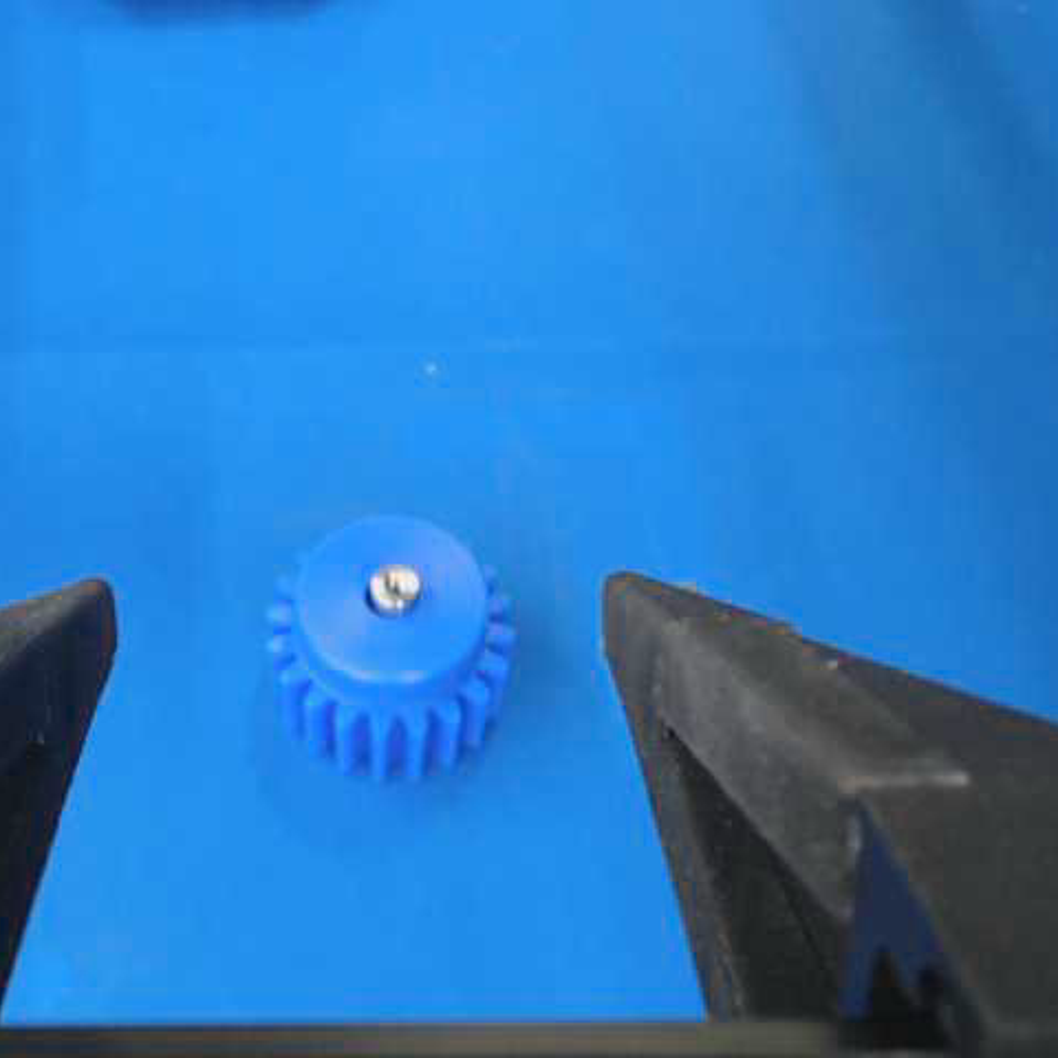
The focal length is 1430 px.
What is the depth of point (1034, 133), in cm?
46.8
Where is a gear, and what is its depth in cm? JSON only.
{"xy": [391, 640], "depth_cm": 33.5}
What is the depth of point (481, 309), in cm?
43.9
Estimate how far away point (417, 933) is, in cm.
34.4
